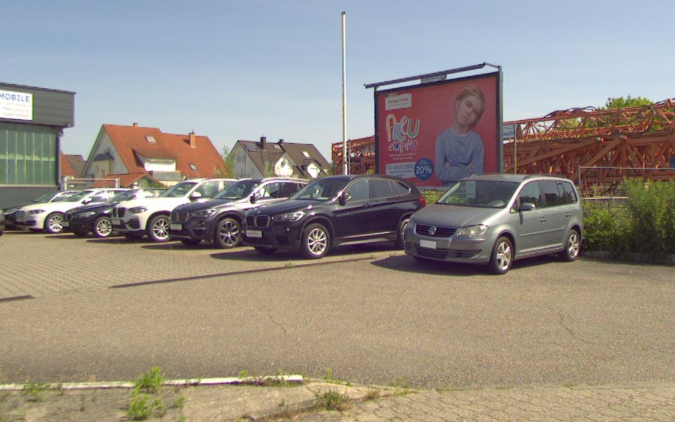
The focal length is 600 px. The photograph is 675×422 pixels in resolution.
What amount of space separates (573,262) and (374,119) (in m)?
7.23

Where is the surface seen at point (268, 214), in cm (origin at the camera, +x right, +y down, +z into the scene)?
(-130, 5, 1127)

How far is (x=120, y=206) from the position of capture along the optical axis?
15.4 metres

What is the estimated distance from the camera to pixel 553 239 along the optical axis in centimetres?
1117

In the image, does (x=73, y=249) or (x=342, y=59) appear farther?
(x=342, y=59)

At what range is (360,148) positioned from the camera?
2559cm

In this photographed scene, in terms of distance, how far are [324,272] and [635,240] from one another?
23.2 feet

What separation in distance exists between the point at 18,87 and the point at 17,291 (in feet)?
60.1

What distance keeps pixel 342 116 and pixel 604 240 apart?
7428mm

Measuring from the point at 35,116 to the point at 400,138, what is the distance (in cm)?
1581

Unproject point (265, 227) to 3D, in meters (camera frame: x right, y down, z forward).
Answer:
(-1.35, 0.29, 11.21)

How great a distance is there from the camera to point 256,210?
11.6m

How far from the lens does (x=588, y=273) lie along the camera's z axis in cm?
1001

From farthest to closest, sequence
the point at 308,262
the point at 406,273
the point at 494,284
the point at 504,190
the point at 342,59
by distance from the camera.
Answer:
the point at 342,59
the point at 504,190
the point at 308,262
the point at 406,273
the point at 494,284

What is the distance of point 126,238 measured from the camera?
1597 centimetres

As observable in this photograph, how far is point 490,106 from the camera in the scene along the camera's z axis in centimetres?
1420

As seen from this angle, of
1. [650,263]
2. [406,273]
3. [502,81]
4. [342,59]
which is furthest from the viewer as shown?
[342,59]

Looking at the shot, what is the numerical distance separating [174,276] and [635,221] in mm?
9110

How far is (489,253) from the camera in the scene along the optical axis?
9616 mm

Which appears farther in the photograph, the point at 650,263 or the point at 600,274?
the point at 650,263

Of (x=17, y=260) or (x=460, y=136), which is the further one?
(x=460, y=136)

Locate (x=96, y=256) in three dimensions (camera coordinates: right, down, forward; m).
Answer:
(-4.62, 0.84, 11.45)

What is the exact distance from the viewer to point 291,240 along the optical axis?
11051 mm
